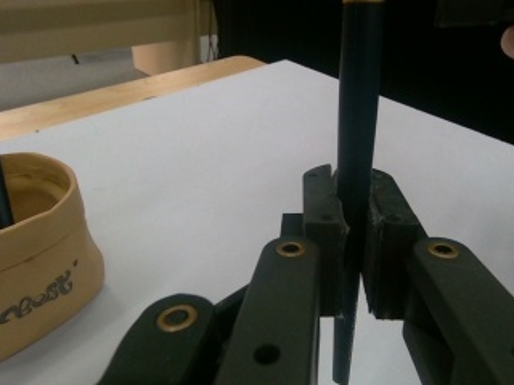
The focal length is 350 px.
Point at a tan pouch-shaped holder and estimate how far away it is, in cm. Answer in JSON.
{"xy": [36, 267], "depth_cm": 16.3}
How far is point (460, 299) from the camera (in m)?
0.061
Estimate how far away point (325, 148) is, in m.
0.395
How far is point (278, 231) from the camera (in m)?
0.279
